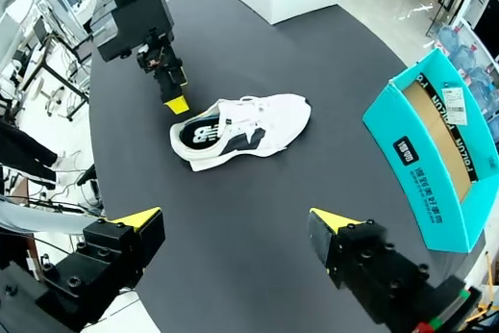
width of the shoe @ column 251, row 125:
11 centimeters
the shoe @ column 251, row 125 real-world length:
29 centimeters
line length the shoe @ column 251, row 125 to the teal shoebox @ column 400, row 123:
29 centimeters
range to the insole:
39 centimeters
